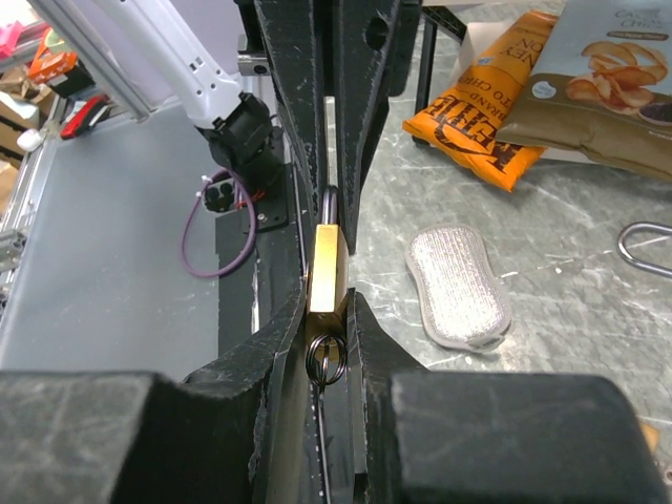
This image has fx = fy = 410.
Q1. Looking at this photo, what's the depth of point (x=98, y=145)? Tell me briefly.
A1. The camera's distance to point (x=98, y=145) comes out to 812 millimeters.

Q2. From where the camera stands, is point (x=145, y=251) or point (x=22, y=42) closer? Use a full sentence.
A2. When point (x=145, y=251) and point (x=22, y=42) are compared by distance to the camera, the closer is point (x=145, y=251).

Q3. How far does point (x=183, y=189) lie from the point of view of this shot? Tell me briefly.
A3. Measured from the camera, point (x=183, y=189) is 680 millimeters away.

